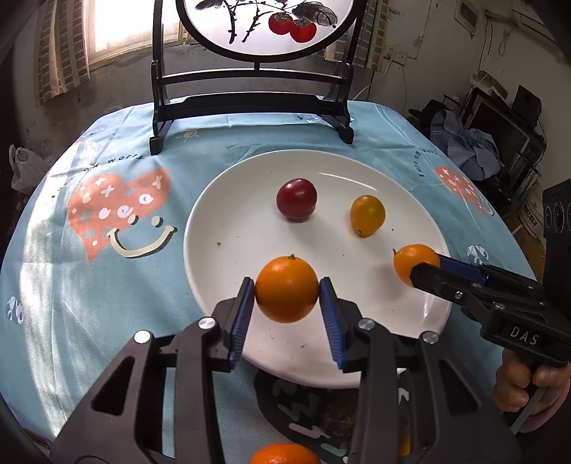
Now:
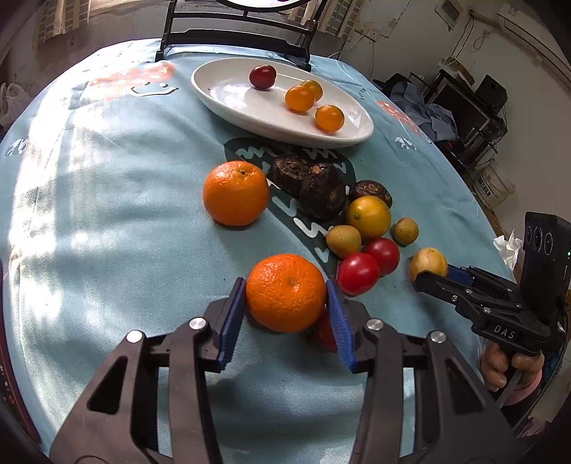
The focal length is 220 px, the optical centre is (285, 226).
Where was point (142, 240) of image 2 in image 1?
out of view
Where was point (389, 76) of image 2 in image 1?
[425, 104]
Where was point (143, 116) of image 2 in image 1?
[137, 314]
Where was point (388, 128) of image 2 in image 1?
[459, 233]
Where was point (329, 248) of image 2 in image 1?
out of view
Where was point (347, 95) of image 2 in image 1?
[414, 201]
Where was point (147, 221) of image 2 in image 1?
out of view
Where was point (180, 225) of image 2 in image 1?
out of view
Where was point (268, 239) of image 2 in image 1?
out of view
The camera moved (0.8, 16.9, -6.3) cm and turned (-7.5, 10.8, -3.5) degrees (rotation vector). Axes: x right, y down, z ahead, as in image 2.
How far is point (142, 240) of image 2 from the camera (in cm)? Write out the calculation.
Match in image 1: out of view, so can't triangulate
Estimated depth: about 12.4 cm
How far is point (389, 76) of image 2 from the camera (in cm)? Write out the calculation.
Match in image 1: (425, 104)
Lens distortion: too large to triangulate
Estimated depth: about 112.4 cm
